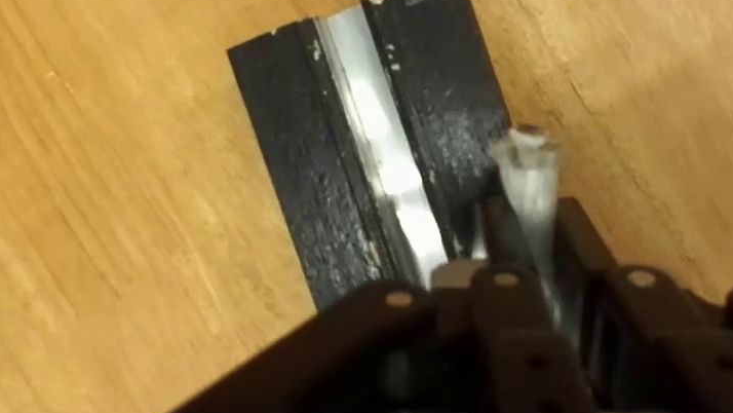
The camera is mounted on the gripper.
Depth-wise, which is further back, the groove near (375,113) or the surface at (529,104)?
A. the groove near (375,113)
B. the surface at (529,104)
B
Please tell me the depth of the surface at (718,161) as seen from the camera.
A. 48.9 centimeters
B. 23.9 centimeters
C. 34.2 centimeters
B
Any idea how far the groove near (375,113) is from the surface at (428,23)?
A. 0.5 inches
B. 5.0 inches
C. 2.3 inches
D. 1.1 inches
D
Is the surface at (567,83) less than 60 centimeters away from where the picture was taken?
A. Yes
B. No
A
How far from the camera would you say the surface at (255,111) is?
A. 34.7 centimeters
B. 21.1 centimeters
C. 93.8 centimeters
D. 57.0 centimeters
B
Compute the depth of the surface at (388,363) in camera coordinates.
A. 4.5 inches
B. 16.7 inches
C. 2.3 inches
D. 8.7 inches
A
